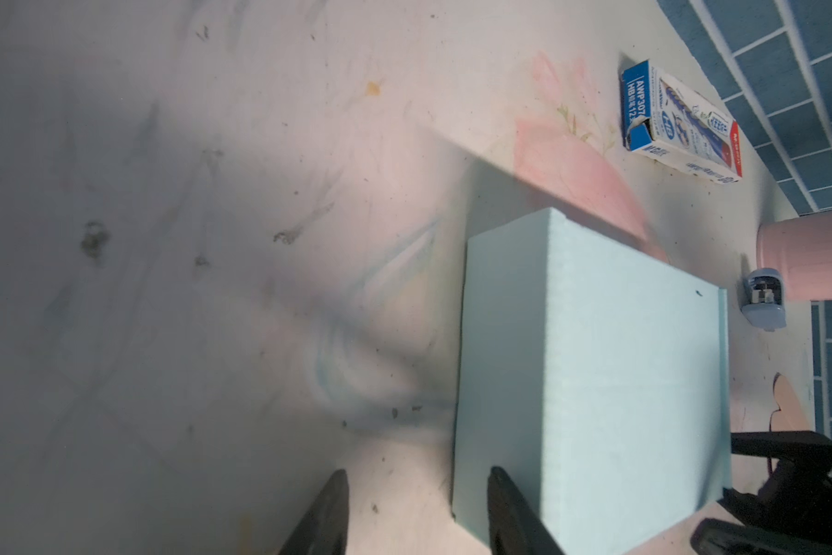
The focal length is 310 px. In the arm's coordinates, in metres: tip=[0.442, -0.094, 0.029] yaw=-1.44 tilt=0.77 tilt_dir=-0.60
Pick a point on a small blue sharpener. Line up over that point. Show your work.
Small blue sharpener: pixel (762, 311)
Spot straight below the gripper: (386, 463)
Offset right in the picture ≈ 0.405 m
Offset up in the picture ≈ 0.059 m
Picture right, in the arm's axes = (cos(yaw), sin(yaw)) = (cos(-1.44), sin(-1.44)) = (0.130, -0.991)
Picture up, in the arm's axes = (-sin(yaw), cos(yaw)) = (0.991, 0.130)
Move = offset right × picture right + offset up × picture up = 0.405 × (0.130, -0.991) + 0.059 × (0.991, 0.130) = (0.111, -0.394) m
Goal = tip + move = (0.442, -0.094) + (0.111, -0.394) = (0.553, -0.488) m
Length of the move = √(0.111² + (-0.394)²) = 0.409 m
Lined up to begin with (within 0.02 m)? 0.409 ≥ 0.02, so no
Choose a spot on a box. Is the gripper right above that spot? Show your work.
Box: pixel (676, 128)
Spot straight below the gripper: (386, 463)
Offset right in the picture ≈ 0.216 m
Offset up in the picture ≈ 0.173 m
Picture right, in the arm's axes = (cos(yaw), sin(yaw)) = (cos(-1.44), sin(-1.44)) = (0.130, -0.991)
Picture up, in the arm's axes = (-sin(yaw), cos(yaw)) = (0.991, 0.130)
Move = offset right × picture right + offset up × picture up = 0.216 × (0.130, -0.991) + 0.173 × (0.991, 0.130) = (0.200, -0.192) m
Goal = tip + move = (0.442, -0.094) + (0.200, -0.192) = (0.642, -0.286) m
Length of the move = √(0.200² + (-0.192)²) = 0.277 m
Lined up (within 0.02 m)? 0.277 ≥ 0.02, so no
